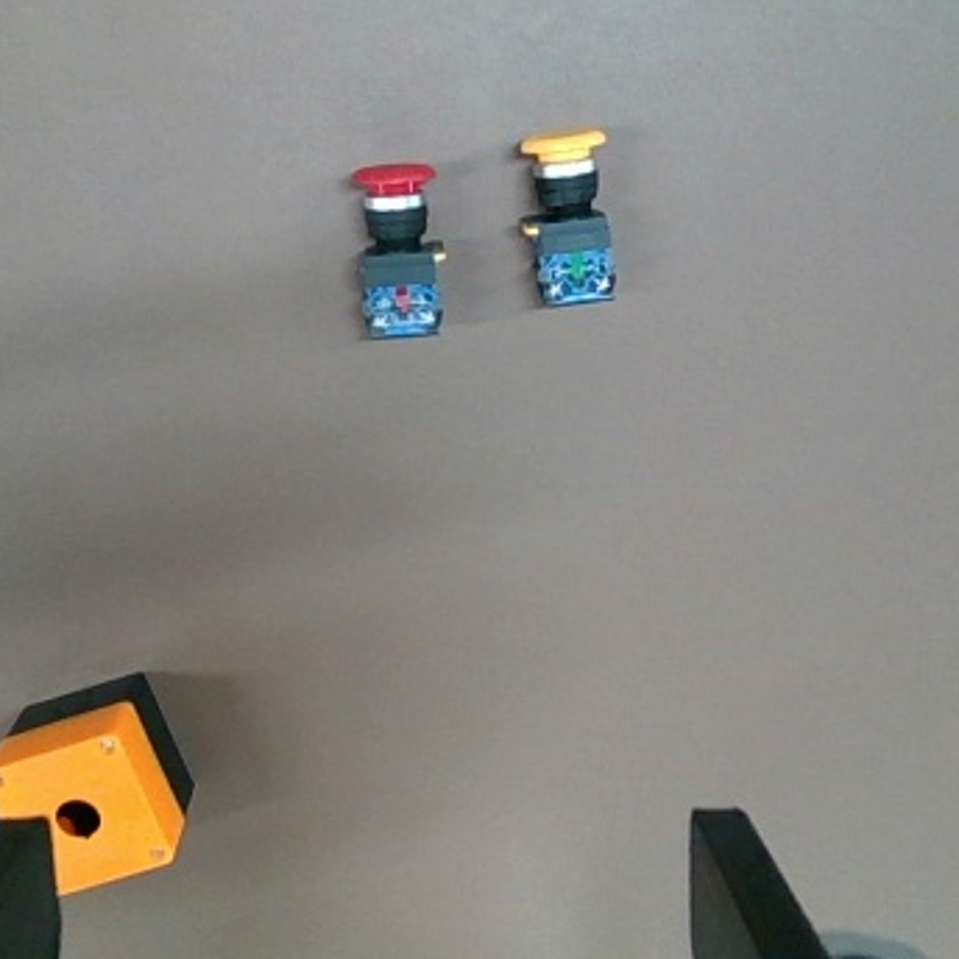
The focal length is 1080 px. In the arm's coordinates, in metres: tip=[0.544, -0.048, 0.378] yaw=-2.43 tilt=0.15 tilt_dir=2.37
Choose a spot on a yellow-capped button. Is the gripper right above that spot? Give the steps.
Yellow-capped button: at (553, 149)
Spot straight below the gripper: (402, 359)
Offset right in the picture ≈ 0.070 m
Offset up in the picture ≈ 0.099 m
Picture right, in the arm's axes = (cos(yaw), sin(yaw)) = (cos(-2.43), sin(-2.43)) = (-0.757, -0.653)
Picture up, in the arm's axes = (-sin(yaw), cos(yaw)) = (0.653, -0.757)
Move = offset right · picture right + offset up · picture up = 0.070 · (-0.757, -0.653) + 0.099 · (0.653, -0.757) = (0.012, -0.121) m
Target = tip + move = (0.544, -0.048) + (0.012, -0.121) = (0.556, -0.169) m
Distance to move = √(0.012² + (-0.121)²) = 0.122 m
Lined up (within 0.02 m)? 0.122 ≥ 0.02, so no
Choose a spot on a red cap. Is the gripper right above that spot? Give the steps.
Red cap: at (386, 182)
Spot straight below the gripper: (402, 359)
Offset right in the picture ≈ -0.005 m
Offset up in the picture ≈ 0.086 m
Picture right, in the arm's axes = (cos(yaw), sin(yaw)) = (cos(-2.43), sin(-2.43)) = (-0.757, -0.653)
Picture up, in the arm's axes = (-sin(yaw), cos(yaw)) = (0.653, -0.757)
Move = offset right · picture right + offset up · picture up = -0.005 · (-0.757, -0.653) + 0.086 · (0.653, -0.757) = (0.060, -0.062) m
Target = tip + move = (0.544, -0.048) + (0.060, -0.062) = (0.604, -0.110) m
Distance to move = √(0.060² + (-0.062)²) = 0.086 m
Lined up (within 0.02 m)? 0.086 ≥ 0.02, so no
